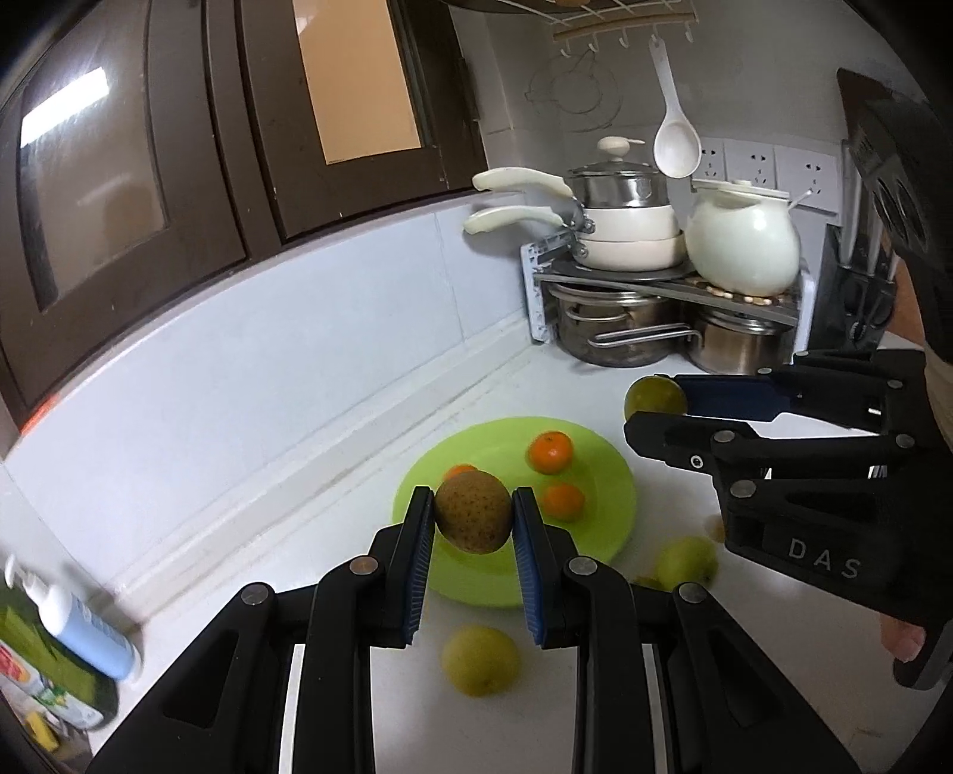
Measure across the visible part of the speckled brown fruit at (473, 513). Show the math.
Physical size: about 2.7 cm
Endpoints: (472, 470), (475, 553)
Apparent size = sqrt((475 - 472)^2 + (553 - 470)^2) = 83 px
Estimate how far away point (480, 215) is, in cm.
41.5
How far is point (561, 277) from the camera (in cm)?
47.2
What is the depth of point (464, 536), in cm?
10.8
